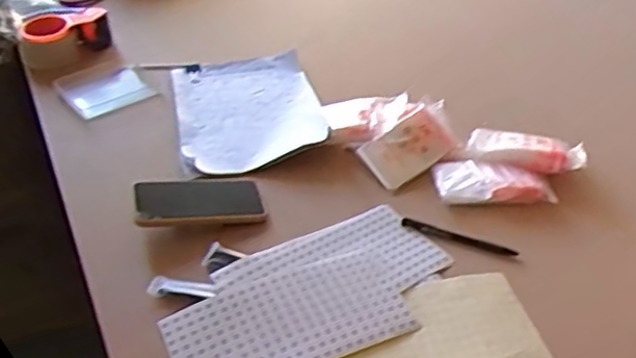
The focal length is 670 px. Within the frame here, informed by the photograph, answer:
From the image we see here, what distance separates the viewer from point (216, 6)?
1.468 meters

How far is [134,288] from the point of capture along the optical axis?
71.6 cm

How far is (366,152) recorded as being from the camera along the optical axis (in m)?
0.893

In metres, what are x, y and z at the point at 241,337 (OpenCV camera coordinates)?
(-0.077, 0.160, 0.671)

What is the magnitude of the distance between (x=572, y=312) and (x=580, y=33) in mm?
978

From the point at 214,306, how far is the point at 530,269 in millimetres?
361

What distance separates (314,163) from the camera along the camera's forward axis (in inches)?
35.19

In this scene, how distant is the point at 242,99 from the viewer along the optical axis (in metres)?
1.018

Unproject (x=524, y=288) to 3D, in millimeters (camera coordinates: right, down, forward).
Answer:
(228, 121, 737)

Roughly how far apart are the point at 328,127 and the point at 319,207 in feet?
0.385

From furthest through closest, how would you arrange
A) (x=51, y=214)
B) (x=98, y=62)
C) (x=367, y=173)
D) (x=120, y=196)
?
(x=51, y=214) → (x=98, y=62) → (x=367, y=173) → (x=120, y=196)

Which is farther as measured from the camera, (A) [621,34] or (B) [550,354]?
(A) [621,34]

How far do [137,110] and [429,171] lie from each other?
17.56 inches

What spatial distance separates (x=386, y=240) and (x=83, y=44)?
26.56 inches

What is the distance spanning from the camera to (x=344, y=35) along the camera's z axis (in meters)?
1.492

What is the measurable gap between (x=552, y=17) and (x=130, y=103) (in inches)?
39.27

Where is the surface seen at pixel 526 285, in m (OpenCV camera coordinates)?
(0.232, 0.119, 0.742)

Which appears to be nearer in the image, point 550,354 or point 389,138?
point 550,354

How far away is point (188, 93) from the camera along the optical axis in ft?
3.398

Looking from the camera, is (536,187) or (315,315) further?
(536,187)

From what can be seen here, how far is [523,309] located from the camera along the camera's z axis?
27.70 inches

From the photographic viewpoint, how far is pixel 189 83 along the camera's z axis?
3.469 feet

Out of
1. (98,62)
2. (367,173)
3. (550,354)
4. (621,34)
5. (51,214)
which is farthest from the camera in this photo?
(621,34)
